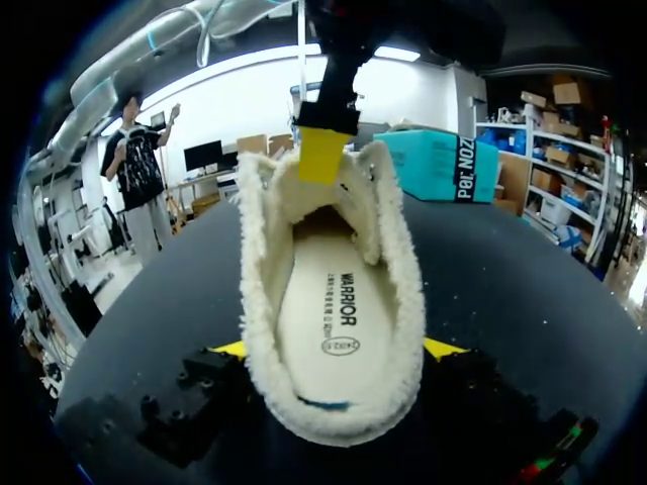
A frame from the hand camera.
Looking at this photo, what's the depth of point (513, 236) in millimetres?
246
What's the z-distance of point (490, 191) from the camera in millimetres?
393
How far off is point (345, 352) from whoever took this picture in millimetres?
87
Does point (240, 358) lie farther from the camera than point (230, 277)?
no
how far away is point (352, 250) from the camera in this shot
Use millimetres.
158
